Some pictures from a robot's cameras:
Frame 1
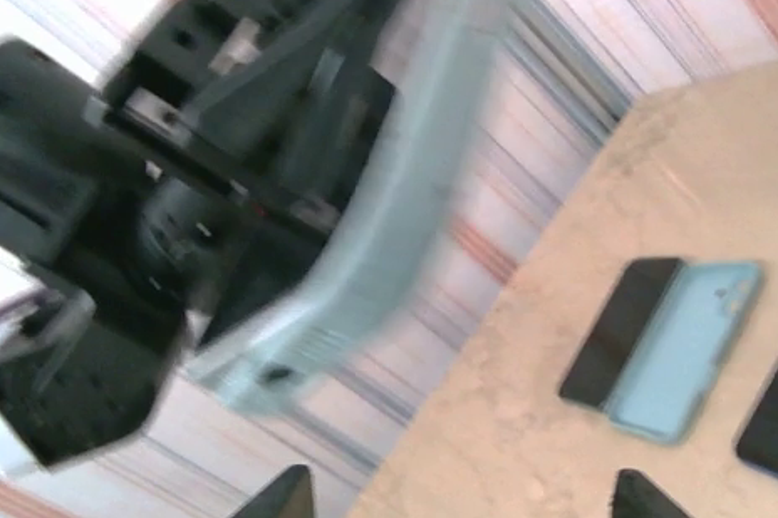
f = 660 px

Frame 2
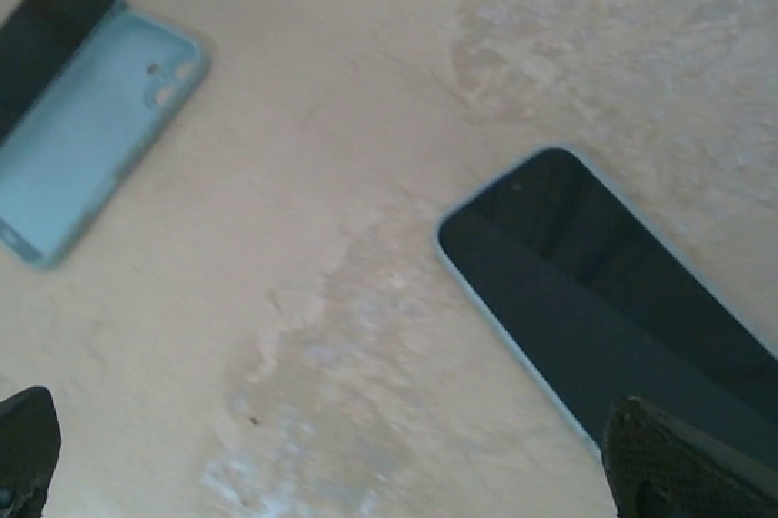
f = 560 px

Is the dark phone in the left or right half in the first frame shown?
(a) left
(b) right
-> (b) right
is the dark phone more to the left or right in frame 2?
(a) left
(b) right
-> (a) left
